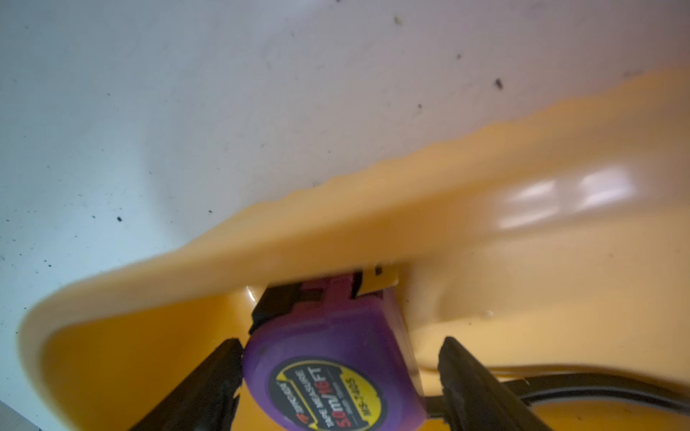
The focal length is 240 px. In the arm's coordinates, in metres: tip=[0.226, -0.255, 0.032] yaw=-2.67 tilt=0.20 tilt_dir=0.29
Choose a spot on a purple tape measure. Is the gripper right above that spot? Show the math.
Purple tape measure: at (329, 358)
Going straight down, the gripper lands at: (341, 349)
Offset right in the image ≈ 0.000 m
Offset up in the image ≈ 0.015 m (as if seen from straight overhead; perspective puts the point's pixel below the landing spot)
Image right, in the arm's axes = (cos(yaw), sin(yaw)) = (cos(-2.67), sin(-2.67)) = (-0.891, -0.454)
Image up, in the arm's axes = (-sin(yaw), cos(yaw)) = (0.454, -0.891)
Move = offset right · image right + offset up · image up = 0.000 · (-0.891, -0.454) + 0.015 · (0.454, -0.891) = (0.007, -0.013) m
Goal = tip + move = (0.226, -0.255) + (0.007, -0.013) = (0.233, -0.268) m
Length of the move = √(0.007² + (-0.013)²) = 0.015 m
Lined up (within 0.02 m)? 0.015 < 0.02, so yes
